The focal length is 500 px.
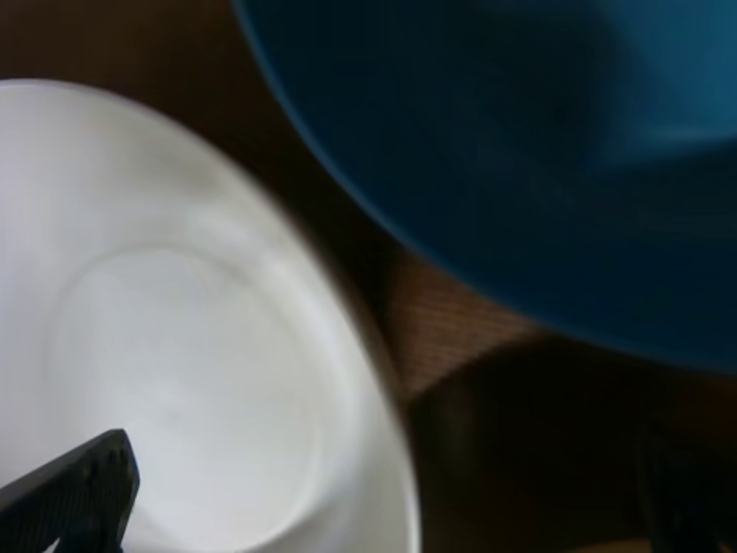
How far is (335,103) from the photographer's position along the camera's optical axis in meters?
0.11

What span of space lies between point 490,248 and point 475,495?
8.5cm

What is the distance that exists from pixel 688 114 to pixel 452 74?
2.30 inches

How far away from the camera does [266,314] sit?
16.2 cm

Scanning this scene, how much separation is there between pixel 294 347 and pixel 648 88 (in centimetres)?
12.2

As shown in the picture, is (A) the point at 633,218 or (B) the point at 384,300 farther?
(B) the point at 384,300

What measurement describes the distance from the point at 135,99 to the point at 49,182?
0.129 feet

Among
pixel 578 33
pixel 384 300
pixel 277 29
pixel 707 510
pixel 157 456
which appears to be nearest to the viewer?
pixel 707 510

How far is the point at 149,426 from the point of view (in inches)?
7.23

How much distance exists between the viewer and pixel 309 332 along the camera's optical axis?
0.16 m

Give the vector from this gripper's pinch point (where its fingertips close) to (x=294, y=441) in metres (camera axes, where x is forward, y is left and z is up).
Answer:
(0.071, 0.026, -0.020)

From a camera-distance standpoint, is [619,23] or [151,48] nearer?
[619,23]

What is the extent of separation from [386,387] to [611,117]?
3.76 inches

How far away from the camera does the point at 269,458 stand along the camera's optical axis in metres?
0.17

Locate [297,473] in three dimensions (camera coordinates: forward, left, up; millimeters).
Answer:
(167, 24, -66)

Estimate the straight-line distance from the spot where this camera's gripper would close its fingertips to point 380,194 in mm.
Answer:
51

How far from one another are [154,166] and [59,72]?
57mm

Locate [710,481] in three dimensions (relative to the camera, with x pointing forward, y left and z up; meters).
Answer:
(0.073, -0.051, -0.031)

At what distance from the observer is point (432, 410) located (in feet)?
0.49

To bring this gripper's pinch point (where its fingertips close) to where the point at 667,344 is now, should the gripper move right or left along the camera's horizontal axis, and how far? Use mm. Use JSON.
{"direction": "right", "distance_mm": 52}

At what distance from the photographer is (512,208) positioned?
4.62 inches

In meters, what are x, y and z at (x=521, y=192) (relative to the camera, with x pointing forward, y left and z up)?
(0.122, -0.038, 0.021)

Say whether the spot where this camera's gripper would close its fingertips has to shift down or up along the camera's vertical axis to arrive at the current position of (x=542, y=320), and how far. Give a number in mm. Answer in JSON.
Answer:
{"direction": "up", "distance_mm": 27}

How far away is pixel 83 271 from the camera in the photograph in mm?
181

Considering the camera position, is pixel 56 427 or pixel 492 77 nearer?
pixel 492 77

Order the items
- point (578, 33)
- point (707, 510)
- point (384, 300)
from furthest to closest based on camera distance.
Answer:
point (384, 300) → point (578, 33) → point (707, 510)

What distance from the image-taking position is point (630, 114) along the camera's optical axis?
0.400 feet
